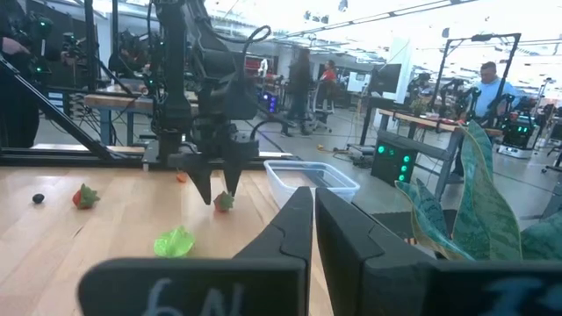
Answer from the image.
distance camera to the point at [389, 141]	301.0 cm
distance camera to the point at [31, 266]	35.3 cm
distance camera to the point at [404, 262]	5.7 cm
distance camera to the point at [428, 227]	16.2 cm
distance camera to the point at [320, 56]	506.4 cm
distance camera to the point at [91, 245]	40.9 cm
